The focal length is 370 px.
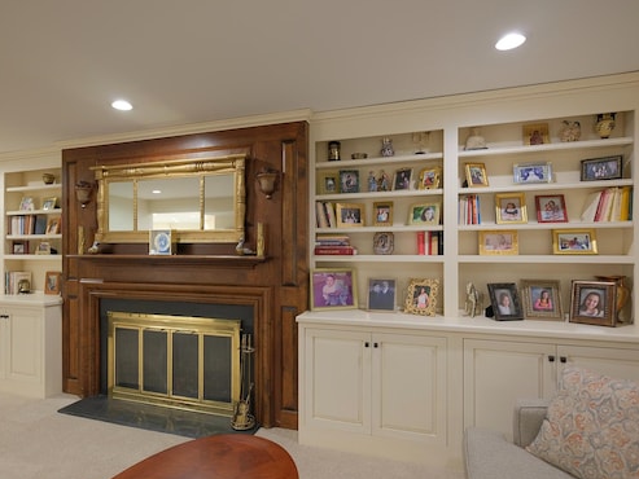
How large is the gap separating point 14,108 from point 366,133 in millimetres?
2686

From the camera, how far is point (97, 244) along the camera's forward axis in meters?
3.30

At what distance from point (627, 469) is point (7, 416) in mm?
4106

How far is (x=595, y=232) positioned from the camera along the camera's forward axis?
9.10 feet

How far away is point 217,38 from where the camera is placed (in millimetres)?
1915

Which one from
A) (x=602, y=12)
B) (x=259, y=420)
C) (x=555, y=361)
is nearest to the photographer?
(x=602, y=12)

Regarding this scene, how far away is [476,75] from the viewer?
8.08ft

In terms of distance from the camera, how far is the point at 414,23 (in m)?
1.87

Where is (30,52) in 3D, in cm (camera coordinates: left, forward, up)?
(158, 195, 102)

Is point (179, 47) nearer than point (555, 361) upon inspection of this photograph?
Yes

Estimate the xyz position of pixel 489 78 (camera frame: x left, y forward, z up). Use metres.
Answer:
(-1.06, 2.50, 1.02)

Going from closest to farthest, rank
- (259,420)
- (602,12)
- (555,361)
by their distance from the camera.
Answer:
(602,12)
(555,361)
(259,420)

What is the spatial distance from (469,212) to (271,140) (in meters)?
1.61

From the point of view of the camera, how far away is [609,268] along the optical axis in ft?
9.14

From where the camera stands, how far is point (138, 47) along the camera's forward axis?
6.41 ft

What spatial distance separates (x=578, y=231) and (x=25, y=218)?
17.2 feet

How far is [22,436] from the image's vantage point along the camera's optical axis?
2.59 m

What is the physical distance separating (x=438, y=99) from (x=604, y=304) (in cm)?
173

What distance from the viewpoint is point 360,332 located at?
265cm

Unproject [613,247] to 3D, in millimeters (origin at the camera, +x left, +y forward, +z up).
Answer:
(-2005, 2757, -64)

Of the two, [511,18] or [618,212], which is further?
[618,212]

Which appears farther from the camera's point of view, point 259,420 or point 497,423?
point 259,420

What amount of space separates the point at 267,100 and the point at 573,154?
220 cm
